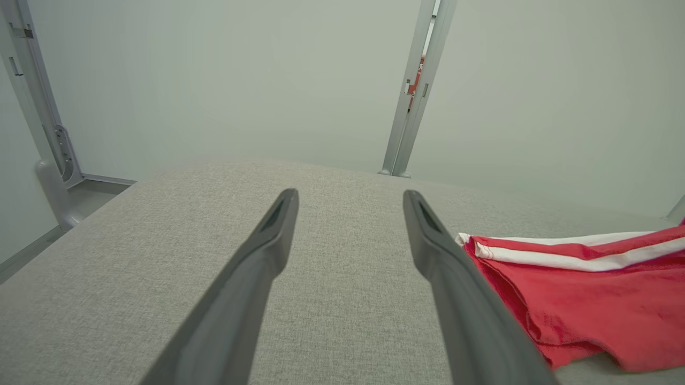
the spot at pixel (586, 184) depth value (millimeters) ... 781
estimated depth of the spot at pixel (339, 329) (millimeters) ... 208
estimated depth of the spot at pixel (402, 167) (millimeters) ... 788
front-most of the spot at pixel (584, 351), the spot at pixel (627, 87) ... spot at pixel (584, 351)
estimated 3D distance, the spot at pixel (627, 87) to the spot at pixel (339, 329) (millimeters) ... 952
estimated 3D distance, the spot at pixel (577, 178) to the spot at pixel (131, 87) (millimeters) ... 1315
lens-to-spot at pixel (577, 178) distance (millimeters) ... 774
